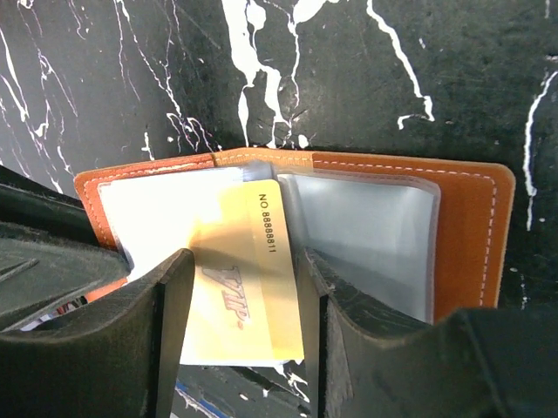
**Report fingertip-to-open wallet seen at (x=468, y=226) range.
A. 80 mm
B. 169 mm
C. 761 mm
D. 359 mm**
A. 80 mm

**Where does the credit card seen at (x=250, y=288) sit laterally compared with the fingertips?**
3 mm right

